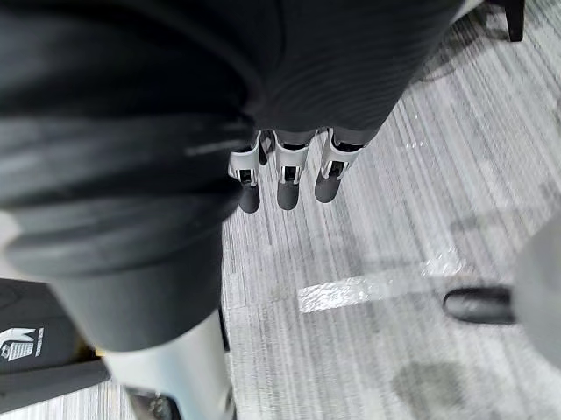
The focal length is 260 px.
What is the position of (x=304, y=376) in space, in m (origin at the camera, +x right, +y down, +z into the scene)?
(0.068, 0.343, 0.580)

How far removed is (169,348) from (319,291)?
0.576m

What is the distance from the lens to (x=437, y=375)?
0.481 m

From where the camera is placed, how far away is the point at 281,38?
5.2 cm

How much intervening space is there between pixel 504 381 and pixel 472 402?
0.064 metres

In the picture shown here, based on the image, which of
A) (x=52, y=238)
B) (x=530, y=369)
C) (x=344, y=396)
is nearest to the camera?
(x=52, y=238)

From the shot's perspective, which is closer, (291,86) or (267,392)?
(291,86)

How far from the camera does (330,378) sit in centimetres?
55.6

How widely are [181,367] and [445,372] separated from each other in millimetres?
584

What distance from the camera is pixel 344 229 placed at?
2.012ft

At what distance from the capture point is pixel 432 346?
0.493m

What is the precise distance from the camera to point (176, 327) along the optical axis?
0.197 feet

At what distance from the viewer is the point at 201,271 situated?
2.42 inches

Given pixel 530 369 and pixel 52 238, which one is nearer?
pixel 52 238

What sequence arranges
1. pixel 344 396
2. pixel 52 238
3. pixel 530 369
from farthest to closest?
pixel 344 396
pixel 530 369
pixel 52 238

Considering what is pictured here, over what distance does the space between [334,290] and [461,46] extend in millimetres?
626

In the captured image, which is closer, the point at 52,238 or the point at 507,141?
the point at 52,238

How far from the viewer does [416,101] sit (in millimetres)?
614

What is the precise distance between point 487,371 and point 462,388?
2.09 inches

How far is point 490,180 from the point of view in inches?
20.27

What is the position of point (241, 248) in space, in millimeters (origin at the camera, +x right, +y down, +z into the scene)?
(-89, 76, 732)

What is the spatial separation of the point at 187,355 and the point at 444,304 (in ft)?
1.878

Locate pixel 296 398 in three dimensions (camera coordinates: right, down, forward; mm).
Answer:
(51, 389, 578)
